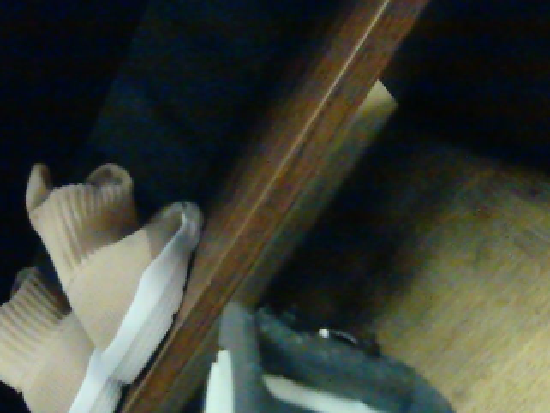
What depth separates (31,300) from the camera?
22.4cm

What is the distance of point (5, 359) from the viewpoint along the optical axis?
0.214m

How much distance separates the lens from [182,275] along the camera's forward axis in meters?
0.193

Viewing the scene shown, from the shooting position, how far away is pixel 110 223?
20.8 centimetres

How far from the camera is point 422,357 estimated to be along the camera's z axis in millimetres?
233

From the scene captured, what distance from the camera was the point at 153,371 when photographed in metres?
0.185

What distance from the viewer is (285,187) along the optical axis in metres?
0.158

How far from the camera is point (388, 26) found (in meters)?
0.145

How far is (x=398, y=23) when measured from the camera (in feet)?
0.476
